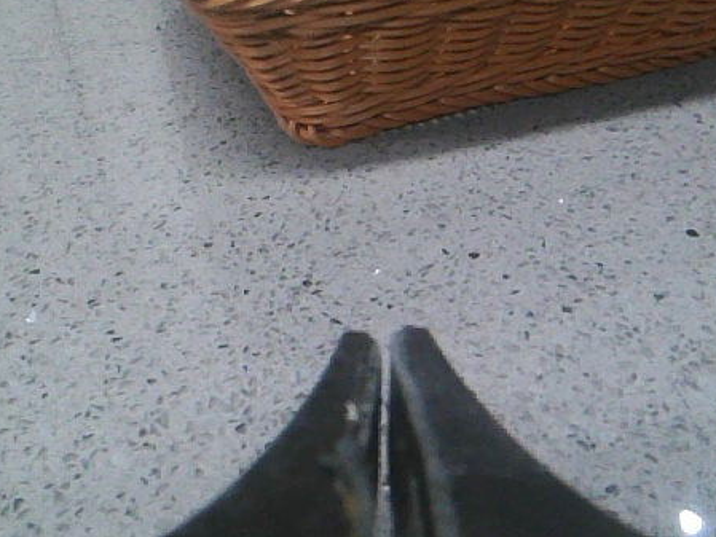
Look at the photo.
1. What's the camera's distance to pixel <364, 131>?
about 0.250 m
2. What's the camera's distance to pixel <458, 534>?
about 0.064 m
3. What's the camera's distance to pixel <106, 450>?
about 0.170 m
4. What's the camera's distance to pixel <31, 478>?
about 0.166 m
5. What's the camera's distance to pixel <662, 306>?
about 0.190 m
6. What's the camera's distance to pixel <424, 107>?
about 0.250 m
